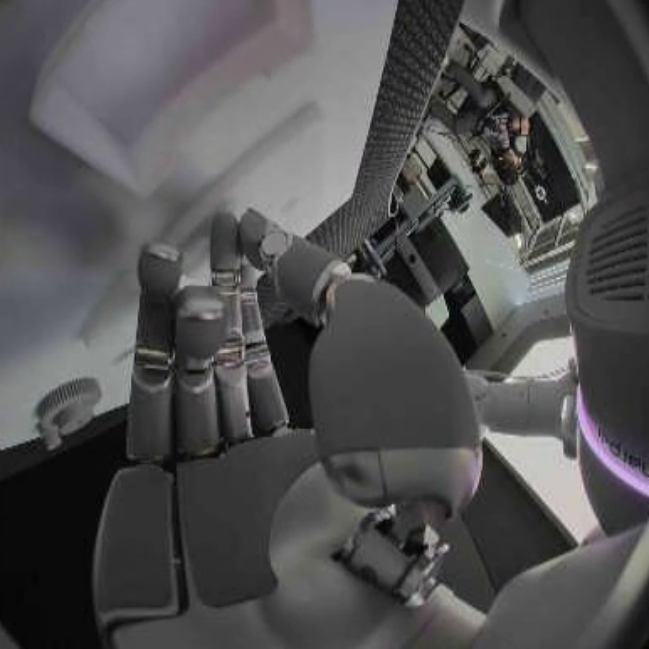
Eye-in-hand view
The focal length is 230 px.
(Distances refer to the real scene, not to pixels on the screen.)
Measure the straight-line distance from the point at (437, 211) to the point at (369, 258).
Answer:
Close to 52.8cm.
Straight-line distance, the point at (111, 251) to the point at (463, 318)?
Answer:
Straight line: 419.5cm.
Can you tell how far the point at (273, 155) is from the camera?
Answer:
Depth: 10.2cm.
